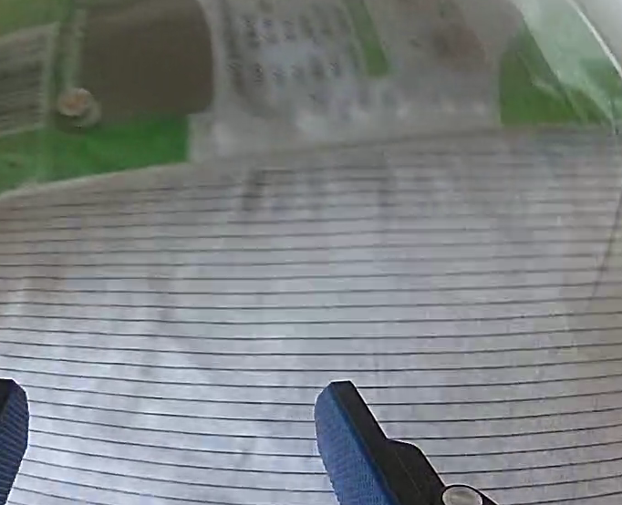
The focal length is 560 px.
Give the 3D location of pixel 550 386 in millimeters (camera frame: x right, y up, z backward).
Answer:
(72, -39, -152)

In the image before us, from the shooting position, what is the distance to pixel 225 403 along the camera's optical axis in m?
0.158

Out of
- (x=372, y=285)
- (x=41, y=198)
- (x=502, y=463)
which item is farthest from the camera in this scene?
(x=41, y=198)

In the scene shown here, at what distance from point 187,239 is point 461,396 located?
0.101 m

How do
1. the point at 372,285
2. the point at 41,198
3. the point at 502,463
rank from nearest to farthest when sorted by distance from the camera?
the point at 502,463
the point at 372,285
the point at 41,198

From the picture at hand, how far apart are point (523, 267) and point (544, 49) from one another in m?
0.085

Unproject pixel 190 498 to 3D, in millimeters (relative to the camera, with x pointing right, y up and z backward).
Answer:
(-31, -70, -145)

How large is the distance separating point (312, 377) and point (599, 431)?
8.9 centimetres

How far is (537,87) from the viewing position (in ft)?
0.591

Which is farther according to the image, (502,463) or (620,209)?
(620,209)

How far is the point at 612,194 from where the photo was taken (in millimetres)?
177

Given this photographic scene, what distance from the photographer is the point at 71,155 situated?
16.3cm

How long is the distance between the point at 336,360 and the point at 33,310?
0.103 meters

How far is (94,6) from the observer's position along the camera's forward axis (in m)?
0.191

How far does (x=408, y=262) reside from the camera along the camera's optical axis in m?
0.173

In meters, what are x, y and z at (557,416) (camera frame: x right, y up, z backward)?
(0.074, -0.046, -0.148)

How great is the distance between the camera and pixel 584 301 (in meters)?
0.162

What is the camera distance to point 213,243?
181 mm

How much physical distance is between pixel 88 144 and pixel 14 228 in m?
0.055

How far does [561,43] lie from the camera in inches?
7.91

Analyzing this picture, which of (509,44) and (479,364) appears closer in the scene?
(479,364)

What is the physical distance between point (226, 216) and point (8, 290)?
8.3 cm

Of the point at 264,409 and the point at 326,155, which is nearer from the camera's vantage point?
the point at 264,409
